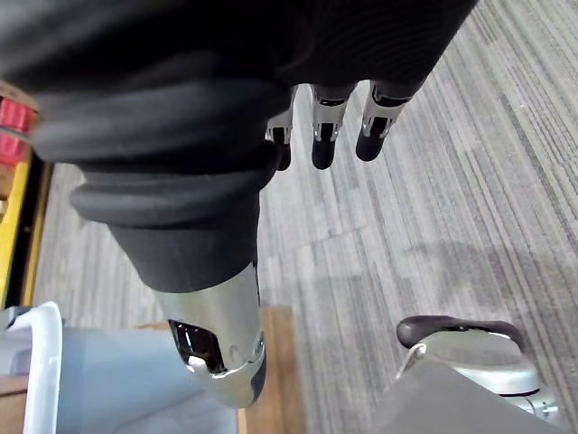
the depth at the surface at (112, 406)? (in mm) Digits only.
307
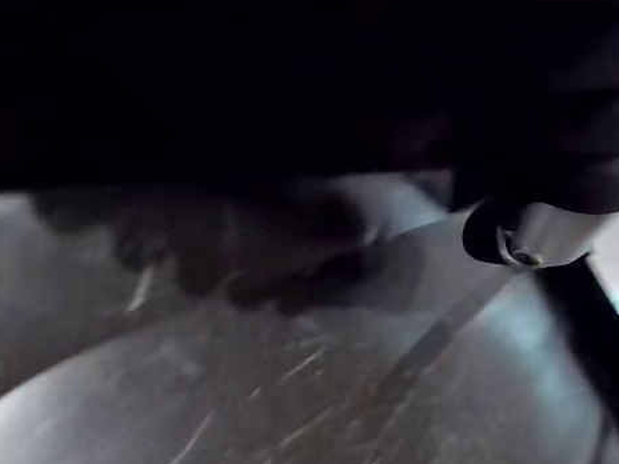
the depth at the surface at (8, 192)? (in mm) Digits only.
126
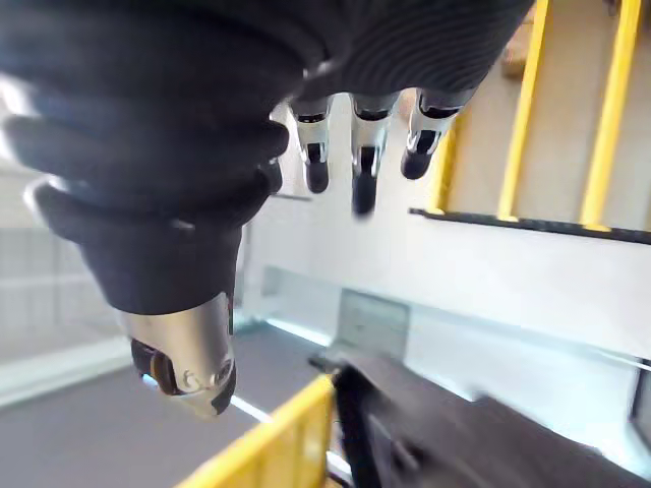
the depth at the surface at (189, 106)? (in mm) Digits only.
58
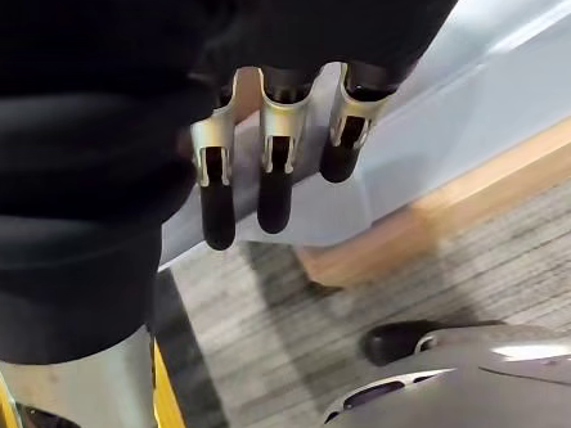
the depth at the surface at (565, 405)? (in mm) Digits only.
144
